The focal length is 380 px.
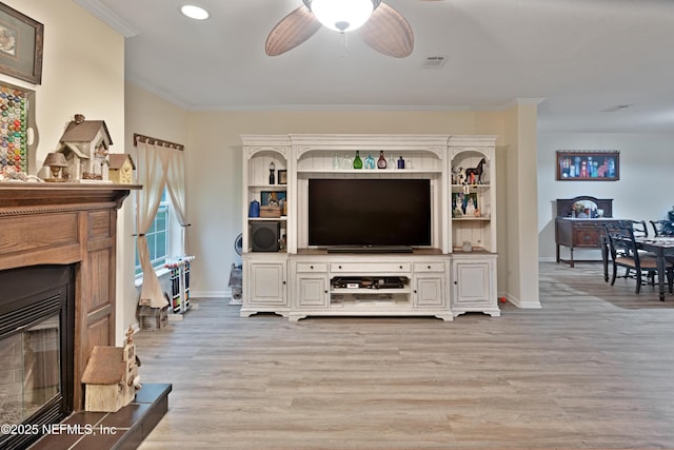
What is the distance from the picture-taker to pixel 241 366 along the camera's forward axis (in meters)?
3.04

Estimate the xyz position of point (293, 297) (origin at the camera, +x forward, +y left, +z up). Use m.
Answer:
(4.34, 0.50, -0.83)

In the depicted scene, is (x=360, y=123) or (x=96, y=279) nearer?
(x=96, y=279)

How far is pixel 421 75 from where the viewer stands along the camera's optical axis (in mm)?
3756

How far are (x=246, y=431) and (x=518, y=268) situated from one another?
3869mm

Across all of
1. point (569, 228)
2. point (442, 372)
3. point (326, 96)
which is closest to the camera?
point (442, 372)

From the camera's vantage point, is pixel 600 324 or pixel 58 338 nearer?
pixel 58 338

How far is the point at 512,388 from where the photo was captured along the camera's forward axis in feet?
8.68

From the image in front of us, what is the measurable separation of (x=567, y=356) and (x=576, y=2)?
2683 mm

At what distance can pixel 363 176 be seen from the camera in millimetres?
4824

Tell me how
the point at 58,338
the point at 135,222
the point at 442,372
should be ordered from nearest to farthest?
the point at 58,338
the point at 442,372
the point at 135,222

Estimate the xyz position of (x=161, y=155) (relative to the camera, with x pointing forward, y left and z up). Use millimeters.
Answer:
(4273, 1982, 786)

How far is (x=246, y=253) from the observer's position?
174 inches

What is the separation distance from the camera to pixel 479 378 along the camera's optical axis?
2797 mm

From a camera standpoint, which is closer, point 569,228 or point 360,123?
point 360,123

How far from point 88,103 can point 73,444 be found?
1.94 meters

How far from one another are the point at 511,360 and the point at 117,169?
10.7 ft

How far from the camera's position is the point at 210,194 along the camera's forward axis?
5.09 m

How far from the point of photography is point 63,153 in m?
2.13

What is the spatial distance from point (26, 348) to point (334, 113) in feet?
13.3

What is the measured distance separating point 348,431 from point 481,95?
3912mm

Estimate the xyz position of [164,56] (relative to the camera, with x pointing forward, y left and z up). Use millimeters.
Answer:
(3299, 1503, 1470)

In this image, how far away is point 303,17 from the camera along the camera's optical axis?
6.06 feet
